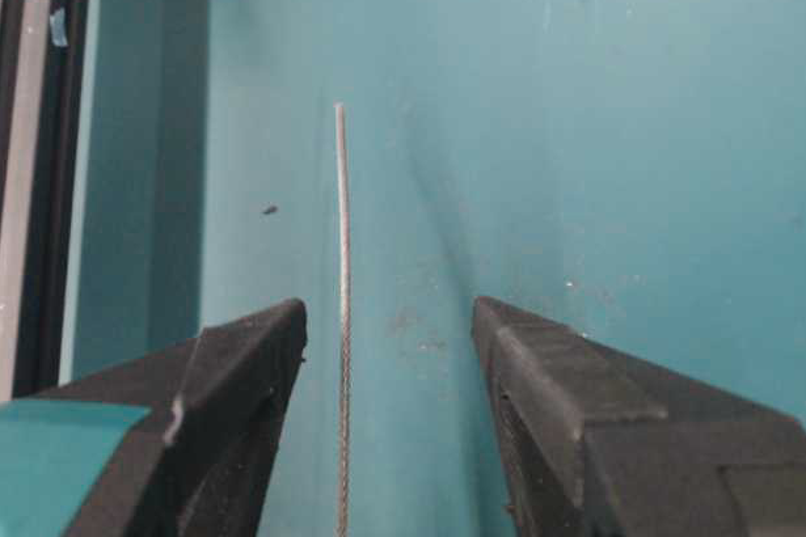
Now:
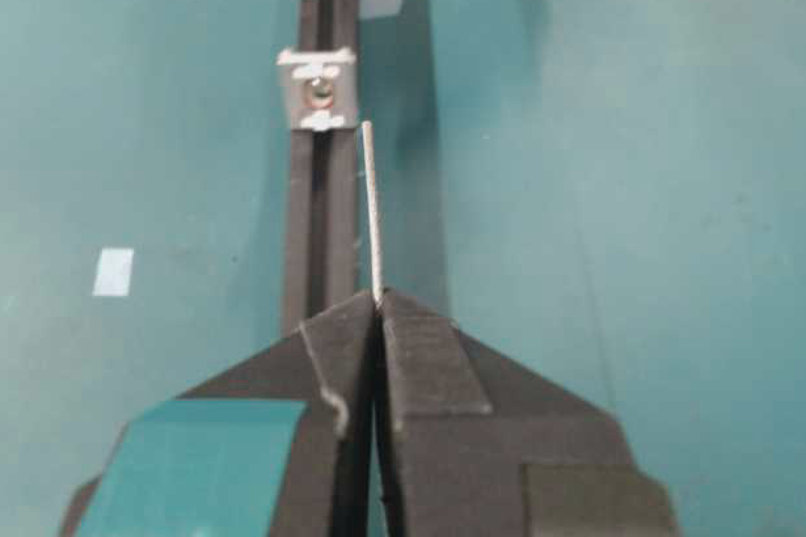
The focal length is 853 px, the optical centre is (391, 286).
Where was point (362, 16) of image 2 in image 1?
out of view
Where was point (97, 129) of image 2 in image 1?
out of view
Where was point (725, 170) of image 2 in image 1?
out of view
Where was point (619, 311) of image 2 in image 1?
[389, 75]
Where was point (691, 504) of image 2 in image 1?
[433, 289]
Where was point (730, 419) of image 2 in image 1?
[493, 195]
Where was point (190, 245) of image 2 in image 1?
out of view
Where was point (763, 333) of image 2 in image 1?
[548, 93]
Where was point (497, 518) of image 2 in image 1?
on the gripper
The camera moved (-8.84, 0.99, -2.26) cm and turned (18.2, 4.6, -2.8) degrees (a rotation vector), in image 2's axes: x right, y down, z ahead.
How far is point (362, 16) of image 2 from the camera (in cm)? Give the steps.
In image 1: out of view, so can't triangulate
Depth ≈ 33.3 cm
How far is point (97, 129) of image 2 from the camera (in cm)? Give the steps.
In image 1: out of view, so can't triangulate
Depth ≈ 29.6 cm
